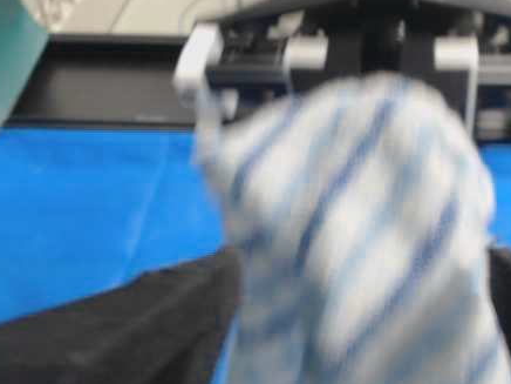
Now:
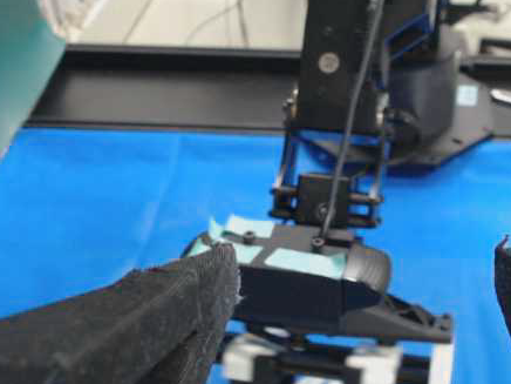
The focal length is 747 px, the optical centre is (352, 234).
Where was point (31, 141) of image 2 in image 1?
[12, 141]
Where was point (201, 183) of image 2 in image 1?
[192, 188]
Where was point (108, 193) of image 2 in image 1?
[94, 199]
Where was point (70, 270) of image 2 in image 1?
[54, 287]
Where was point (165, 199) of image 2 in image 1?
[154, 206]
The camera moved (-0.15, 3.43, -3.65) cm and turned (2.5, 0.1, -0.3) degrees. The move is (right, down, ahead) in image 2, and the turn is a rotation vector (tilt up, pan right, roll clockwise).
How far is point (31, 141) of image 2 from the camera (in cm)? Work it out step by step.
In image 1: (12, 141)
Lens distortion: small
Without the rotation = (12, 141) rotated by (-2.5, -0.1, 0.3) degrees = (12, 172)
Parallax in y = 172 − 141 = 31 px
Pixels from centre = 172 − 234 = -62 px
Depth = (focal length × move down − pixels from centre × move ahead) / parallax = (747 × 3.43 − (-62) × (-3.65)) / 31 = (2562.21 − 226.3) / 31 = 2335.91 / 31 = 75.4 cm
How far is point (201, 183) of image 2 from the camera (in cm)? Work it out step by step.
In image 1: (192, 188)
Lens distortion: small
Without the rotation = (192, 188) rotated by (-2.5, -0.1, 0.3) degrees = (191, 220)
Parallax in y = 220 − 183 = 37 px
Pixels from centre = 220 − 234 = -14 px
Depth = (focal length × move down − pixels from centre × move ahead) / parallax = (747 × 3.43 − (-14) × (-3.65)) / 37 = (2562.21 − 51.1) / 37 = 2511.11 / 37 = 67.9 cm
